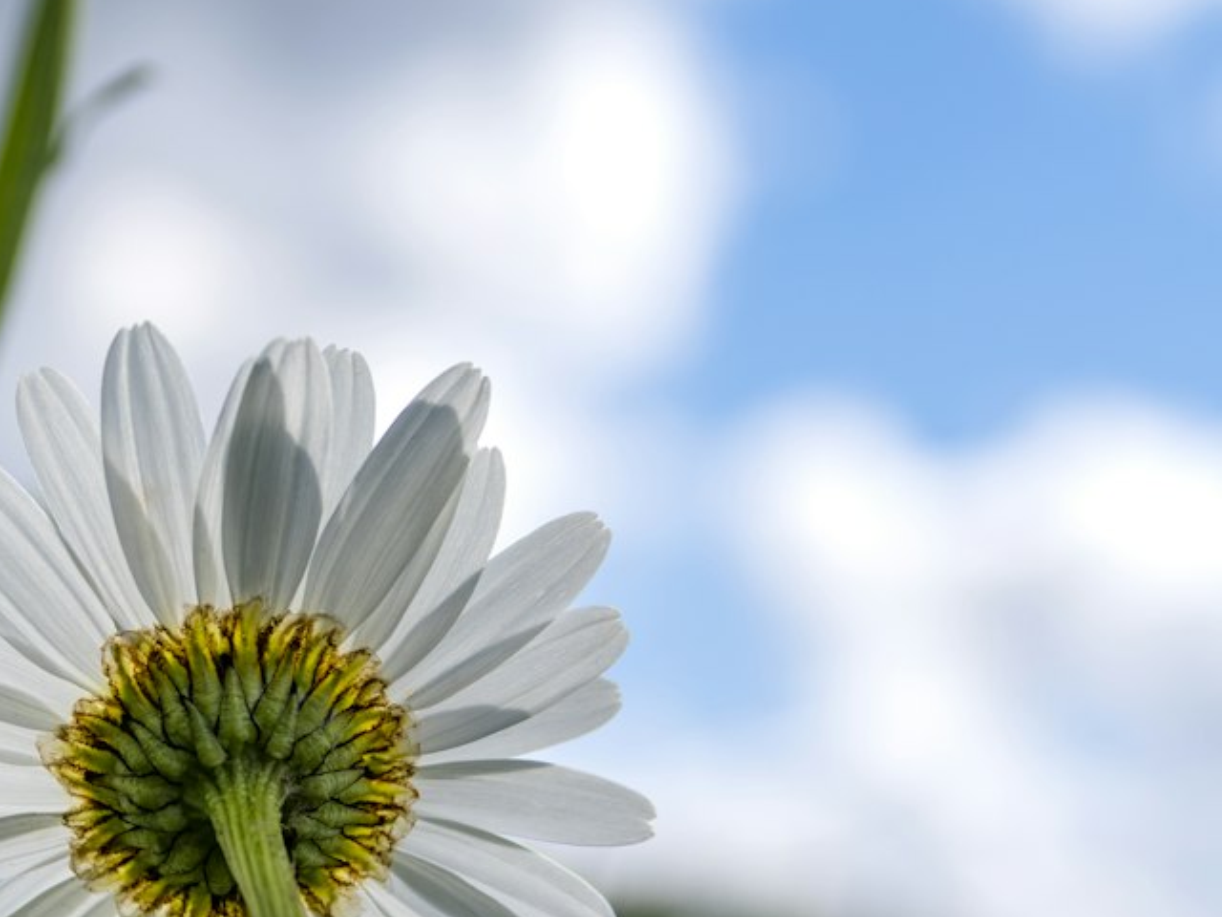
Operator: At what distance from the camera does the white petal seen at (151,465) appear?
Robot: ~0.200 m
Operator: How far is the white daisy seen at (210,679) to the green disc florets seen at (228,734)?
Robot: ~0.004 m
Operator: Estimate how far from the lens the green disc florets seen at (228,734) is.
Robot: ~0.213 m
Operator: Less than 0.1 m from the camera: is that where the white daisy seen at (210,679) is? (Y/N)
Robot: N
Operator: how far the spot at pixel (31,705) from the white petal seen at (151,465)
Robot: ~0.015 m
